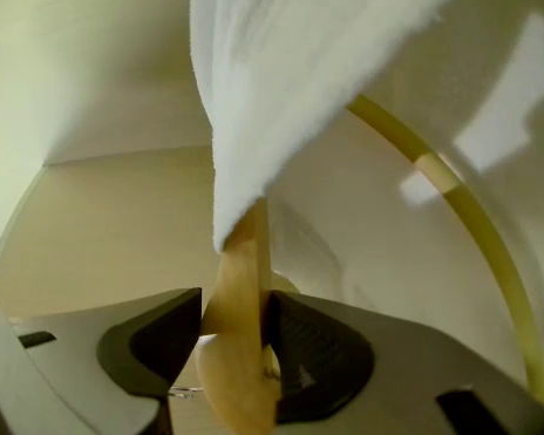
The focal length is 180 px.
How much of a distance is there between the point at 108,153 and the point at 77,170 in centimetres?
7.2

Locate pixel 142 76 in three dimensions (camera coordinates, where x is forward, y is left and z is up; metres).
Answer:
(0.174, 0.191, 0.215)

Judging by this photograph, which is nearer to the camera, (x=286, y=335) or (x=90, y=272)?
(x=286, y=335)

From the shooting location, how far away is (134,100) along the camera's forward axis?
195mm

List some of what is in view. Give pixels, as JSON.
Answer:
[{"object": "wooden hanger", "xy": [237, 283]}, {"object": "bathrobe", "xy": [307, 22]}]

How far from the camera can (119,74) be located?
153 millimetres

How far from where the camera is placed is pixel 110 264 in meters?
0.157

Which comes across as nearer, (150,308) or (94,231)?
(150,308)

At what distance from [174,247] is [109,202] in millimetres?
138

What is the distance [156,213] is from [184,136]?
16.6cm

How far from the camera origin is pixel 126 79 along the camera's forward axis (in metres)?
0.164

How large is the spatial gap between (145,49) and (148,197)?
228mm

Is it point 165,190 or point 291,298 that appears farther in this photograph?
point 165,190

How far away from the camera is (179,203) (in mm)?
234

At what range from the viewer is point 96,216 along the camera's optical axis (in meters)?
0.180

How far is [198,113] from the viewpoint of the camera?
26.0 centimetres

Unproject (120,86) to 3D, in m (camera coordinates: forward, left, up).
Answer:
(0.167, 0.231, 0.204)

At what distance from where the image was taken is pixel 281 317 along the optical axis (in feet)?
0.279
